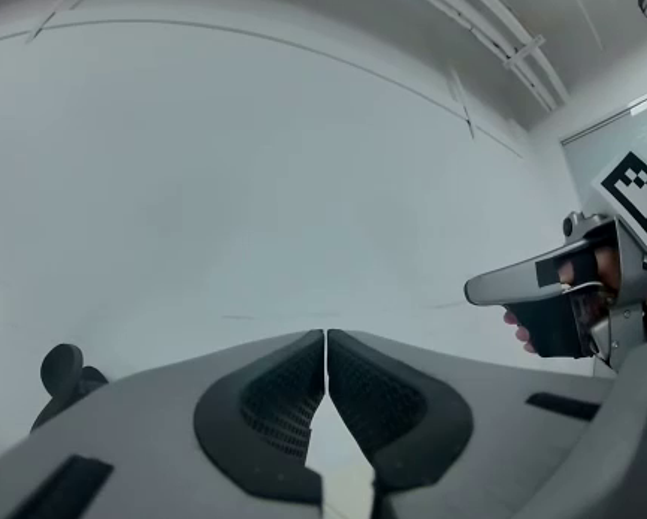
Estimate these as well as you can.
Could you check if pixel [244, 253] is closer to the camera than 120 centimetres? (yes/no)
Yes.
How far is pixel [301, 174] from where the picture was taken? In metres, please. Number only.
0.68
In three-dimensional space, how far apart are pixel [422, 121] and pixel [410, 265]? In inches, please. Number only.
30
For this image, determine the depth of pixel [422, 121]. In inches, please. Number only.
38
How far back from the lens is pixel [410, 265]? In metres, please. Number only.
0.79
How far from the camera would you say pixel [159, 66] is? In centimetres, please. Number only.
51
